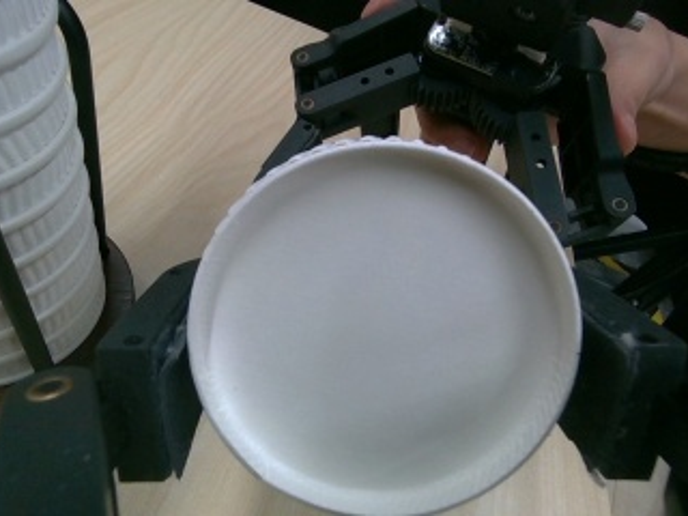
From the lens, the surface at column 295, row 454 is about 0.076m away.
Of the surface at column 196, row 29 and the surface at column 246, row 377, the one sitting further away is the surface at column 196, row 29.
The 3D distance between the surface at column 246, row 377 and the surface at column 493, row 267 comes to 0.043m.
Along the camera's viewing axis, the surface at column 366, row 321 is 0.075m out.
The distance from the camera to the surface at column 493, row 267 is 0.075m.
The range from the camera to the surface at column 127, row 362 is 0.066m.
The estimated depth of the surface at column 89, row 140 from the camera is 0.166m.
